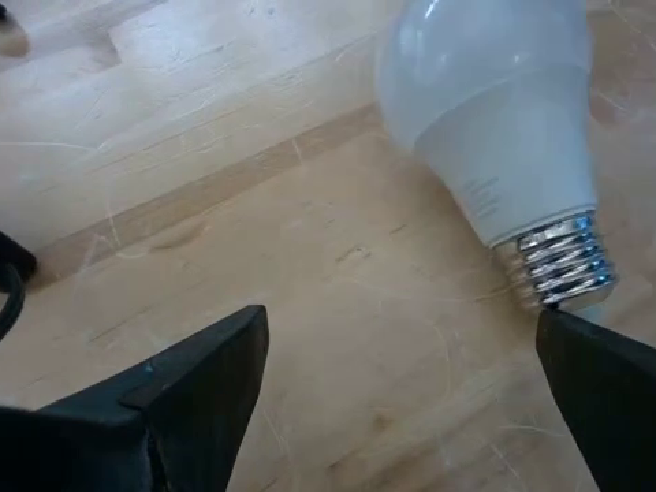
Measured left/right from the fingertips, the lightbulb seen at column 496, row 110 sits 0.027 meters right.
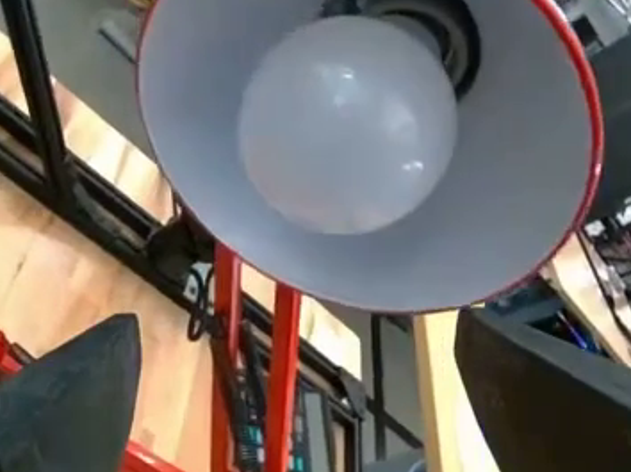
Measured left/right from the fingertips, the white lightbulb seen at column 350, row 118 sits 0.017 meters right.
